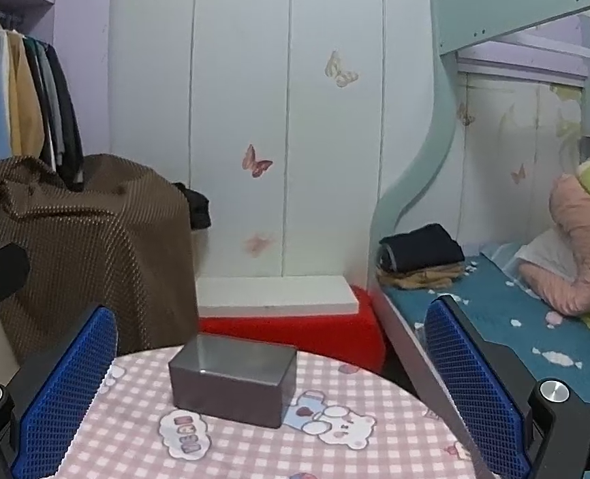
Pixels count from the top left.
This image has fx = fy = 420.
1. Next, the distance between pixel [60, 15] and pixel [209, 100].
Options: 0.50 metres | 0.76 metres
0.76 metres
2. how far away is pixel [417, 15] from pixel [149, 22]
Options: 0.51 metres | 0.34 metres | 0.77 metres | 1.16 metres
1.16 metres
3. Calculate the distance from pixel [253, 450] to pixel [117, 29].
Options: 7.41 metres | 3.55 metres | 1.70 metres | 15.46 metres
1.70 metres
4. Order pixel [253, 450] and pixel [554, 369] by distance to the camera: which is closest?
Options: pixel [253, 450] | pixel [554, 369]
pixel [253, 450]
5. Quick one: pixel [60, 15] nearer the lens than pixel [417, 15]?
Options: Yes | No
Yes
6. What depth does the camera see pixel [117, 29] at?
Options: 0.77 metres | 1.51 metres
1.51 metres
